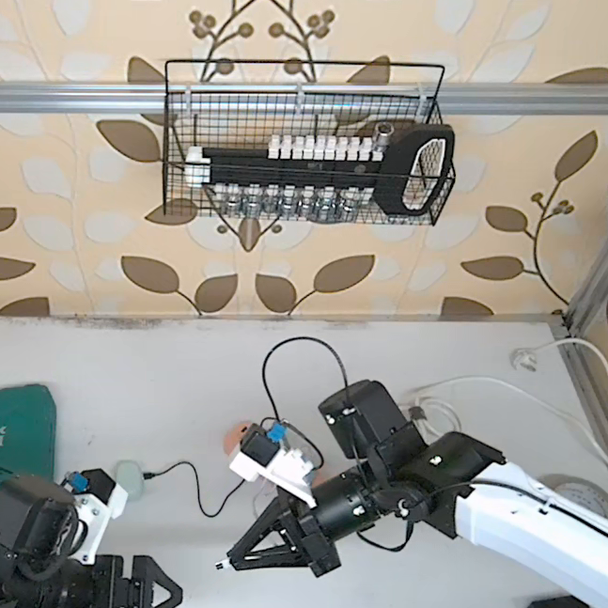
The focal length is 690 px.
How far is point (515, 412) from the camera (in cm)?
109.4
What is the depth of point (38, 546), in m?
0.555
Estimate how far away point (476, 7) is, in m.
0.861
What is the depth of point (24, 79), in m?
0.929
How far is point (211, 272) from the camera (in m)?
1.187
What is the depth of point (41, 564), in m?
0.562
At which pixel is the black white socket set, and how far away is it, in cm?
(402, 168), 84.5 cm
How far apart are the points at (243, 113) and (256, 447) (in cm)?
50.7
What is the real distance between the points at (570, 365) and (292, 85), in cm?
67.3
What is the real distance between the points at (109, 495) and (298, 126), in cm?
58.2
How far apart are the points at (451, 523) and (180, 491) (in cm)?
49.0
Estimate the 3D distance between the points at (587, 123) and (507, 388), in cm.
40.4
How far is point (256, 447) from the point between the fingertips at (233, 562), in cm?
13.1
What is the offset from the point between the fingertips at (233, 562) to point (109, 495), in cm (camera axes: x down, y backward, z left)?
-7.3, 3.1, 12.3
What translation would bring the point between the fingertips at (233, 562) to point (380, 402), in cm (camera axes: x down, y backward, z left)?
-16.4, 6.7, -13.3
